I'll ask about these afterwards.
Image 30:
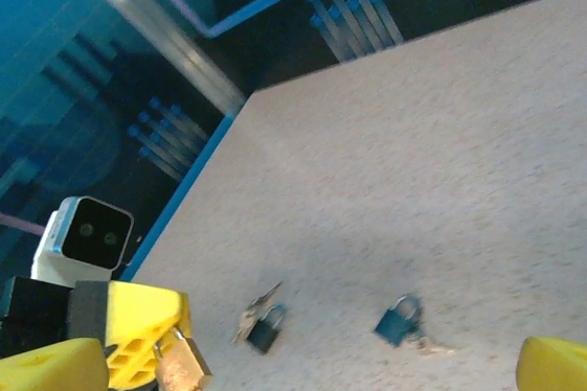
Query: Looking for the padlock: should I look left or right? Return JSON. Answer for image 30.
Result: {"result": "right"}
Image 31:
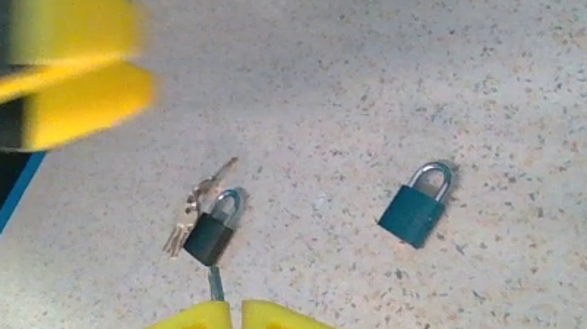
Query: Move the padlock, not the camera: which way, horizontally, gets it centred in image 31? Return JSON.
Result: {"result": "left"}
